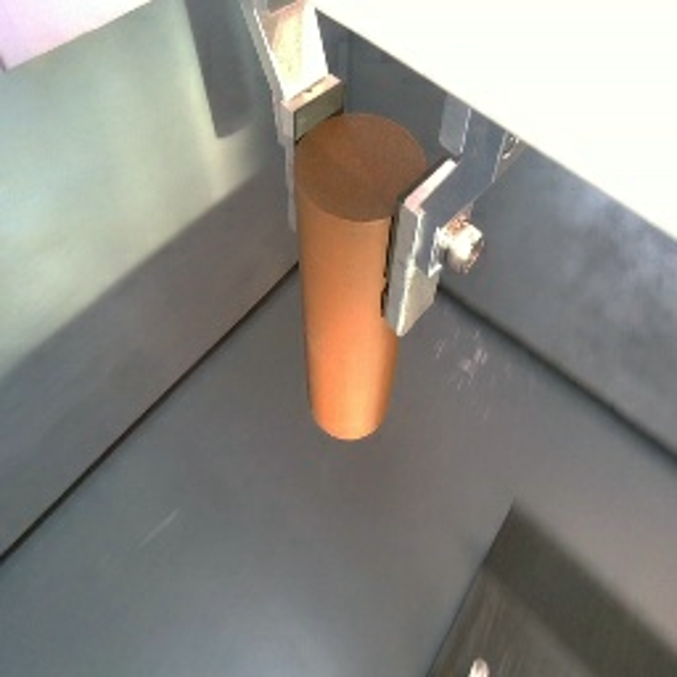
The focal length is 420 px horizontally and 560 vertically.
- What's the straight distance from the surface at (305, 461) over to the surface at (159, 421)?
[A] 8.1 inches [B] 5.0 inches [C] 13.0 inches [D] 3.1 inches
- [B] 5.0 inches
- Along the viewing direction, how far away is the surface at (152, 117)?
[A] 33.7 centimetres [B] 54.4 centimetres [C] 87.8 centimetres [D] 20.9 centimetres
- [A] 33.7 centimetres
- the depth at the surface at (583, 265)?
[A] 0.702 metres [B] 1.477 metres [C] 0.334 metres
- [C] 0.334 metres
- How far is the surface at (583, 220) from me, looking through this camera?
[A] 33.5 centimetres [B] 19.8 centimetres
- [A] 33.5 centimetres
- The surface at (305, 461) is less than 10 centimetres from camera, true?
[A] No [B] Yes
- [A] No
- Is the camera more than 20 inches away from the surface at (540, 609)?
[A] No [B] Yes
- [A] No
